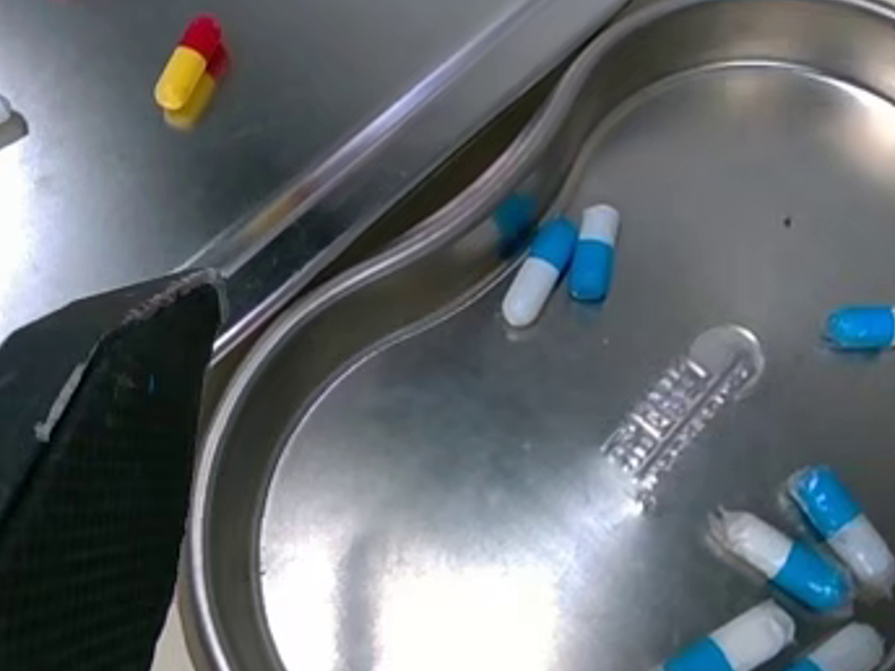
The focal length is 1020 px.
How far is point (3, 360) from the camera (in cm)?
7.3
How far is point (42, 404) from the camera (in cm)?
6.8
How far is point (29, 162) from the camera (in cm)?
21.2
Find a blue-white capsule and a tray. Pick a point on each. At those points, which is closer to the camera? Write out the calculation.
Blue-white capsule: pixel (555, 245), depth ≈ 19.3 cm
Tray: pixel (438, 596), depth ≈ 16.8 cm
Compare the depths: 16.8 < 19.3
Closer: tray
